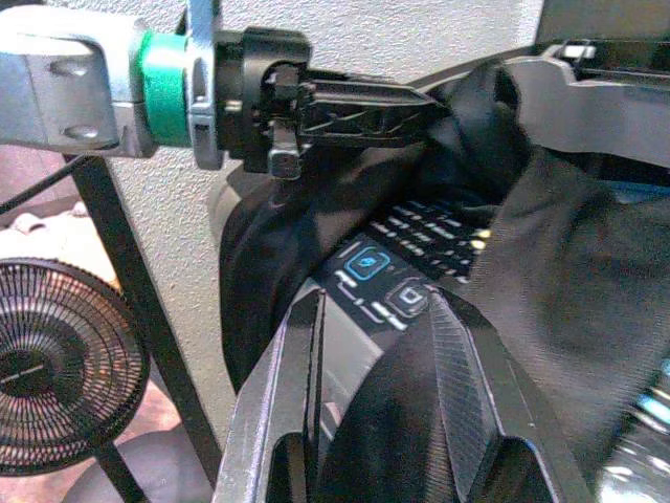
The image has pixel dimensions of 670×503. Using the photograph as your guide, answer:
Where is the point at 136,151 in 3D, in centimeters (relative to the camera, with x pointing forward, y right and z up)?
(17.7, -8.4, 4.0)

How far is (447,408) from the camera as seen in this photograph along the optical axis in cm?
8.5

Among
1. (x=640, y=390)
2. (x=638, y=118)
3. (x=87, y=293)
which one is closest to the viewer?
(x=640, y=390)

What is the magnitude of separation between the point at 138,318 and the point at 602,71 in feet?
1.85

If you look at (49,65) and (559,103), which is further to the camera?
(559,103)

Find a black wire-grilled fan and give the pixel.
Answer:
(64, 346)

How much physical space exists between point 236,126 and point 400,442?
131 millimetres

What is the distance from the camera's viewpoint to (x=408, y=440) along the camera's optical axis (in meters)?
0.11

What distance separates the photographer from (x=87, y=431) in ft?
2.07

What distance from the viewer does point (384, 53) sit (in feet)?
1.74

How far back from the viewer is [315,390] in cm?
7.8

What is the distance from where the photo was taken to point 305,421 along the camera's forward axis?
6.9 cm

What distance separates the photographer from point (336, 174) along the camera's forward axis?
0.706 ft

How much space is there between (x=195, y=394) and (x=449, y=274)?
1.782ft

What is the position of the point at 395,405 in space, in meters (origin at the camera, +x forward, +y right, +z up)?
(0.117, 0.017, -0.044)

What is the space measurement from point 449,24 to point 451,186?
0.46 m

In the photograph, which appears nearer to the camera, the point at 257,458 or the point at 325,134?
the point at 257,458

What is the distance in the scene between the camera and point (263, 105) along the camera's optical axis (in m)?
0.17
